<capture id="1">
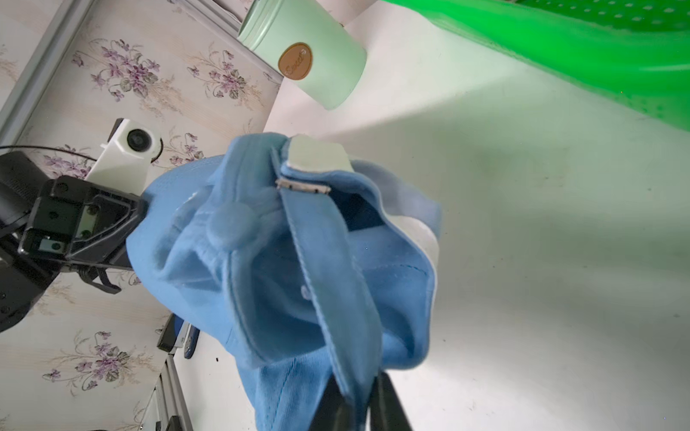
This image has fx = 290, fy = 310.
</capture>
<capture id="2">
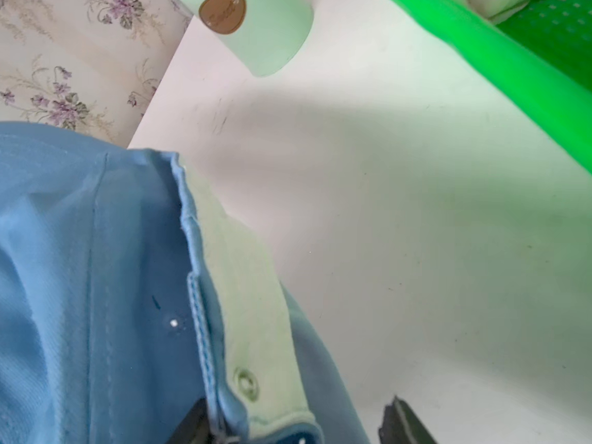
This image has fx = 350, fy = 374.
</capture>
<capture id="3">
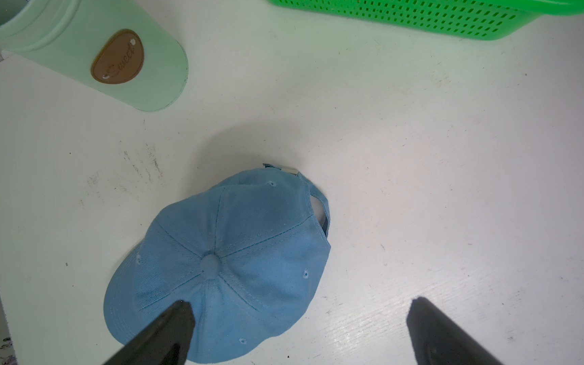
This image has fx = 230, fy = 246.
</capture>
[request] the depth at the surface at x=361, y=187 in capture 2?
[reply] 0.275 meters.
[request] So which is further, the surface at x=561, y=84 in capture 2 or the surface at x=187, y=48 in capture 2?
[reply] The surface at x=187, y=48 in capture 2.
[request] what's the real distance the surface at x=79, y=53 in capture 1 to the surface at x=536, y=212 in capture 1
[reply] 0.808 meters.
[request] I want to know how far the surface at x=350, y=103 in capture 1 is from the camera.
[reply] 0.427 meters.
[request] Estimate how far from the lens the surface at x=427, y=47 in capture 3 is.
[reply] 0.263 meters.
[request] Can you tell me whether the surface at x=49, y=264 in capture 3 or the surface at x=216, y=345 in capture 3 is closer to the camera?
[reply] The surface at x=216, y=345 in capture 3.
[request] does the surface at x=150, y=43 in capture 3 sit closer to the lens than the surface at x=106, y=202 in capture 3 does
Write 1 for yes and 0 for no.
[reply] 1
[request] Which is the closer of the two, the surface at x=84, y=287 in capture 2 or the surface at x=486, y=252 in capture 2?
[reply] The surface at x=84, y=287 in capture 2.
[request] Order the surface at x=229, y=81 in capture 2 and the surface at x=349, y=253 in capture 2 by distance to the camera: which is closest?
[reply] The surface at x=349, y=253 in capture 2.
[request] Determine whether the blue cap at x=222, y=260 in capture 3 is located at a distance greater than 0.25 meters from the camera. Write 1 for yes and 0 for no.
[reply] 0
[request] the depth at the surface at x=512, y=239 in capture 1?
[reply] 0.184 meters.
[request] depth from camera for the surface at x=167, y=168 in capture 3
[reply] 0.316 meters.
